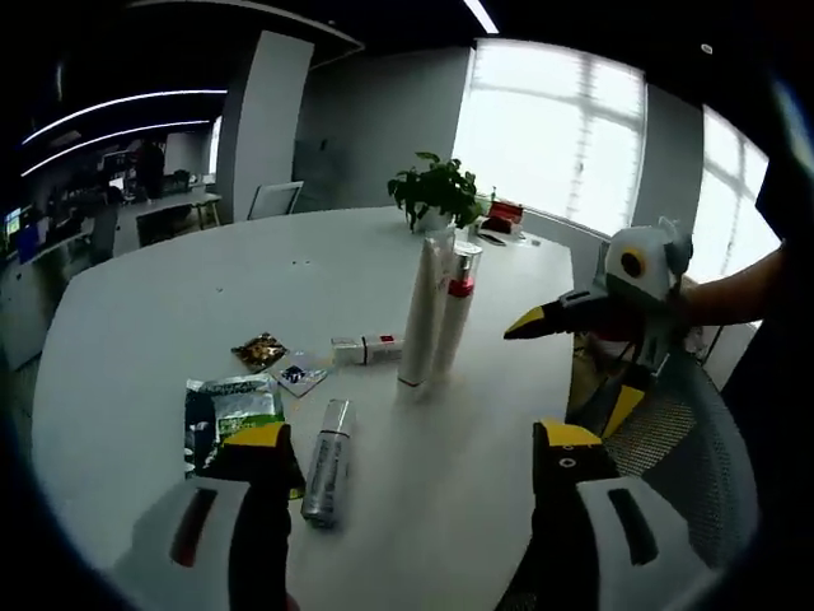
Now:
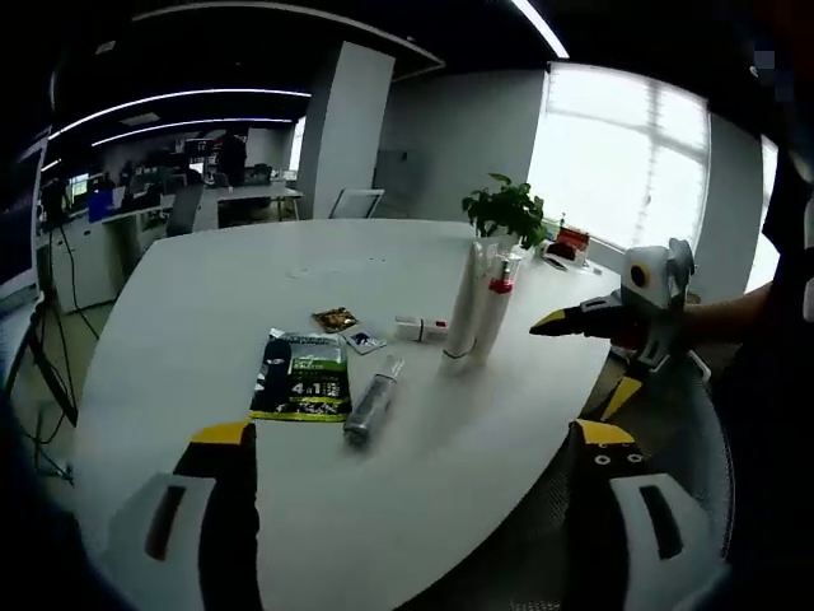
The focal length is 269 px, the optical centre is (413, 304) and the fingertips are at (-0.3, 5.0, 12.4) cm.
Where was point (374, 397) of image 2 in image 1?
[326, 466]
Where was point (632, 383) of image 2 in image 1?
[634, 394]
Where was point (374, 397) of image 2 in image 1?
[327, 466]
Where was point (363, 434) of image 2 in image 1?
[325, 520]
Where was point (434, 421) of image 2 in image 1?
[406, 475]
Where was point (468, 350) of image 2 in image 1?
[429, 374]
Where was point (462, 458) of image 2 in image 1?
[451, 515]
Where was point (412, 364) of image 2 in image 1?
[362, 401]
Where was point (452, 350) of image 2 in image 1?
[409, 377]
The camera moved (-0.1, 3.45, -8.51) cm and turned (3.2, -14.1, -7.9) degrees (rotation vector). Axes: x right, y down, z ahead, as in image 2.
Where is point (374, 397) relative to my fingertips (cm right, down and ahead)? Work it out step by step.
In image 1: (326, 466)
Lens distortion: too large to triangulate
Depth ≈ 26.8 cm
Right of the camera ≈ -4.1 cm
Down from the camera ≈ 9.7 cm
Offset = (right, down, depth) - fingertips = (-4.1, 9.7, 26.8) - (-0.3, 5.0, 12.4) = (-3.8, 4.7, 14.4) cm
If I closed now, would that point be between the fingertips? no
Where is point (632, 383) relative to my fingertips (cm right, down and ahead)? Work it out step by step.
In image 1: (634, 394)
Lens distortion: too large to triangulate
Depth ≈ 19.0 cm
Right of the camera ≈ 21.5 cm
Down from the camera ≈ 7.8 cm
Offset = (right, down, depth) - fingertips = (21.5, 7.8, 19.0) - (-0.3, 5.0, 12.4) = (21.8, 2.8, 6.6) cm
If I closed now, would that point be between the fingertips? no
